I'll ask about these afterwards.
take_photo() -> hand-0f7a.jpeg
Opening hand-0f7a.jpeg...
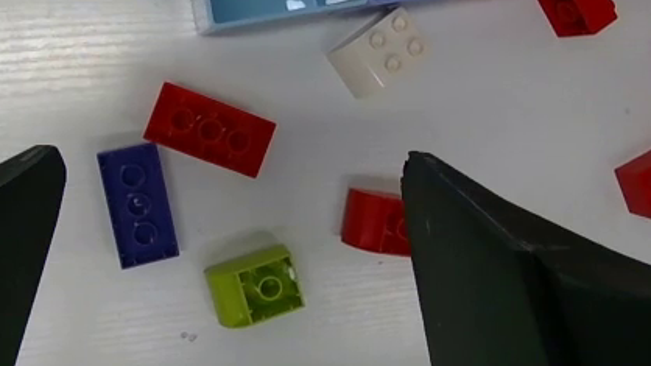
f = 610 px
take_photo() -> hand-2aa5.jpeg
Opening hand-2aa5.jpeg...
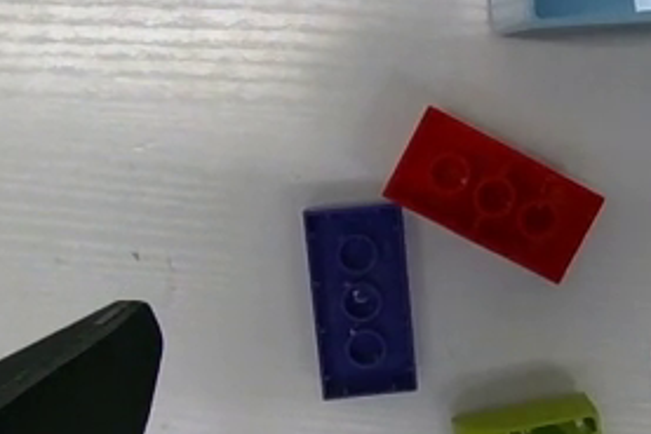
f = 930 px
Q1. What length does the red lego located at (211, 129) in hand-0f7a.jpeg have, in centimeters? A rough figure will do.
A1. 6 centimeters

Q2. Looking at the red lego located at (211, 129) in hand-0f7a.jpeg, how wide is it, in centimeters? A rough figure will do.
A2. 3 centimeters

